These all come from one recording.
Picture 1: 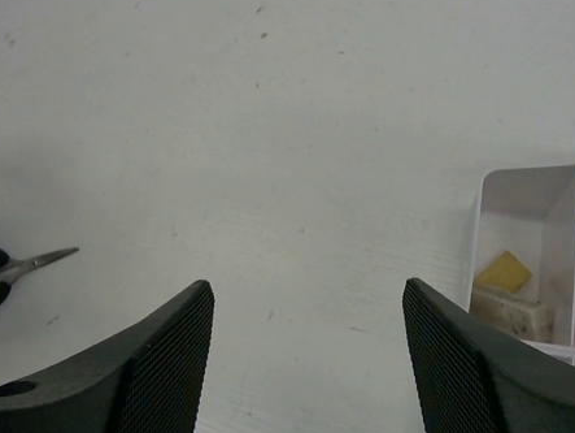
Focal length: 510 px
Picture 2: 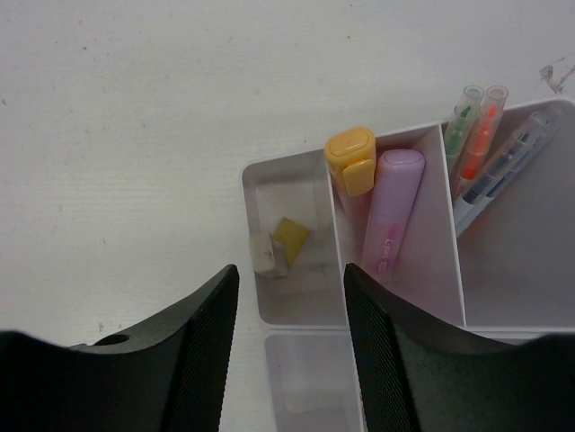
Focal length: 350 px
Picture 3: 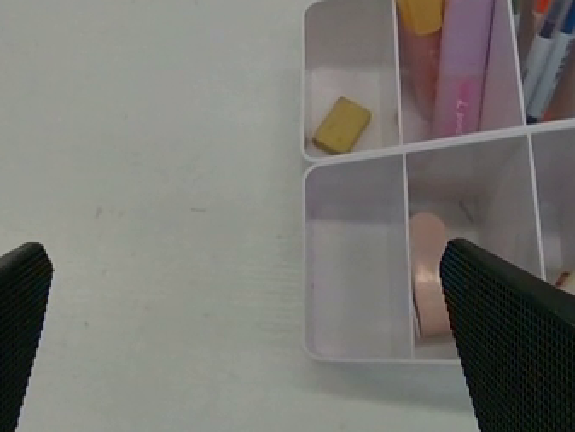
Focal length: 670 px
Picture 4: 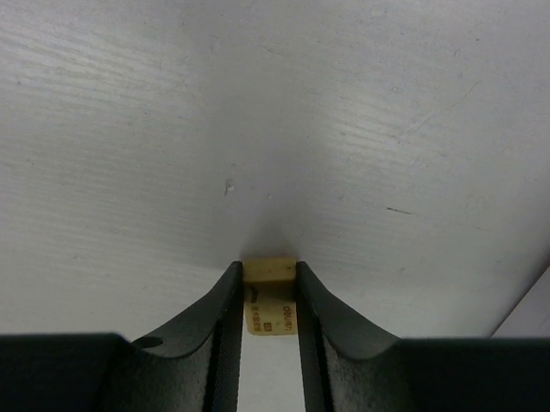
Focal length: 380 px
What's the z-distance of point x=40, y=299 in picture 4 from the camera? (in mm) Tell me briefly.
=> About 165 mm.
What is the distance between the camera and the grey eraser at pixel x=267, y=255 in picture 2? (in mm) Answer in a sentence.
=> Its depth is about 225 mm.
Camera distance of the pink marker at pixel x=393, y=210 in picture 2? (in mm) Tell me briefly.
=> About 197 mm from the camera.
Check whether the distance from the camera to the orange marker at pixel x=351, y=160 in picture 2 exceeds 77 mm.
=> yes
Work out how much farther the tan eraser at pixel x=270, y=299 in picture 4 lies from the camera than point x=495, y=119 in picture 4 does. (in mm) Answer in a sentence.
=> I'd say 21 mm.
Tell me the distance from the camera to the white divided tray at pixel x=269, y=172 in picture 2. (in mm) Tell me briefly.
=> Somewhere near 216 mm.
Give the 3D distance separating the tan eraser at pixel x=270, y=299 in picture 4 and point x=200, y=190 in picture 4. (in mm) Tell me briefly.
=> Estimated: 49 mm.
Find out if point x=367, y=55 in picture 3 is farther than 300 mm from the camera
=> yes
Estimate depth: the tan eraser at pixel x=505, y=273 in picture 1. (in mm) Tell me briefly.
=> Looks like 315 mm.
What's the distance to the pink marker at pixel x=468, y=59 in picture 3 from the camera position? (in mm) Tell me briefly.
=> Maybe 342 mm.
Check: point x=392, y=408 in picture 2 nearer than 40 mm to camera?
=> no
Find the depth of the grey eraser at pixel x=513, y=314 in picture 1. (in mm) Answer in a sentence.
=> That's 273 mm.
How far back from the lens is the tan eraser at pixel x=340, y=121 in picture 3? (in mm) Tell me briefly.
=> 399 mm or so.
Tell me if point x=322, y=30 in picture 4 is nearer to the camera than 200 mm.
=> yes
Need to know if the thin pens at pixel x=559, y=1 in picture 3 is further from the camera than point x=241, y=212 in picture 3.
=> no
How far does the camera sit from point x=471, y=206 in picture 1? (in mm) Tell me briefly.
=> Close to 348 mm.
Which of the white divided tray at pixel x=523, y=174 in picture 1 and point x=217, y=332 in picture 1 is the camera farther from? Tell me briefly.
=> point x=217, y=332 in picture 1
